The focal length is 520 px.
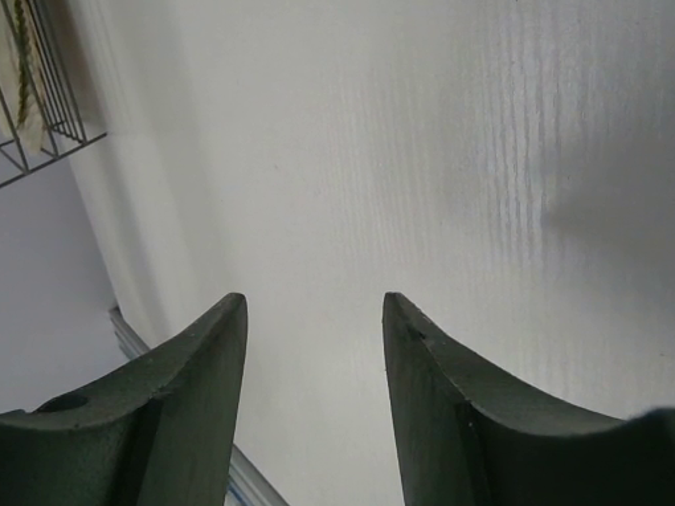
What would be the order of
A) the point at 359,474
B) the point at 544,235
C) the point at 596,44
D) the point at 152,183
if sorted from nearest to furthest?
the point at 596,44
the point at 544,235
the point at 359,474
the point at 152,183

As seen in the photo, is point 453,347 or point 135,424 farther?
point 453,347

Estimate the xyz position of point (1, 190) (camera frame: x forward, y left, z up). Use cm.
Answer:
(72.5, 48.2, 9.0)

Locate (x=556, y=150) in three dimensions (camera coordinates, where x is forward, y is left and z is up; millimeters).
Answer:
(135, -57, 27)

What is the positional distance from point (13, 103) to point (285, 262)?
314 millimetres

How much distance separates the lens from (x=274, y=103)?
23.3 cm

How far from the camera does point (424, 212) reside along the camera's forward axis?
0.18 m

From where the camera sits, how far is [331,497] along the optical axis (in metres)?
0.36

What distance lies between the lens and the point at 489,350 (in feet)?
0.60

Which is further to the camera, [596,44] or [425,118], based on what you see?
[425,118]

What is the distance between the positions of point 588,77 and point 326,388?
0.23 m

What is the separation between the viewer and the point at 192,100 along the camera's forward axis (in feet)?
0.98

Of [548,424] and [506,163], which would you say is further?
[506,163]

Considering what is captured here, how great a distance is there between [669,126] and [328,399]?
235mm

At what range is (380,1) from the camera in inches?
6.34

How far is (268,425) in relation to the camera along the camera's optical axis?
1.357ft

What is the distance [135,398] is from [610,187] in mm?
115

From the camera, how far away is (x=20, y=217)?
2.467 ft

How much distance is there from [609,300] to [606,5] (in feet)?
0.24

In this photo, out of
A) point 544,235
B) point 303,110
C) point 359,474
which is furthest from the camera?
point 359,474

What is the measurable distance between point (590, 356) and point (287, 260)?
6.50 inches

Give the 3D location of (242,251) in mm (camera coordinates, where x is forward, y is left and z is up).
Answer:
(323, 59, 1)

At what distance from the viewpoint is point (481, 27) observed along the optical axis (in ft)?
0.45
